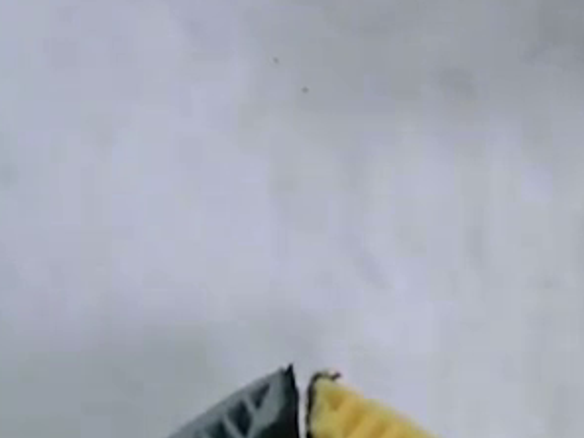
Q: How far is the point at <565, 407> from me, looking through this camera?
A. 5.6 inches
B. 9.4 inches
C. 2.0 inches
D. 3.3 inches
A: A. 5.6 inches
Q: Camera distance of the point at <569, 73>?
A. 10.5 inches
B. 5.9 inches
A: B. 5.9 inches
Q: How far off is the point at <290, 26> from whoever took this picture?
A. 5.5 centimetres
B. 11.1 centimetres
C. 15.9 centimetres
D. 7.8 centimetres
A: C. 15.9 centimetres
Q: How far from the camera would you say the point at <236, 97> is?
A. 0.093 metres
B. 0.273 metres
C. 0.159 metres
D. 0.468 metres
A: C. 0.159 metres
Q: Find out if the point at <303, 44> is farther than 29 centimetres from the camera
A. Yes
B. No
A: B. No
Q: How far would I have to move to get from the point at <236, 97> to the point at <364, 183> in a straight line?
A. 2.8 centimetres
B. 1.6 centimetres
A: A. 2.8 centimetres
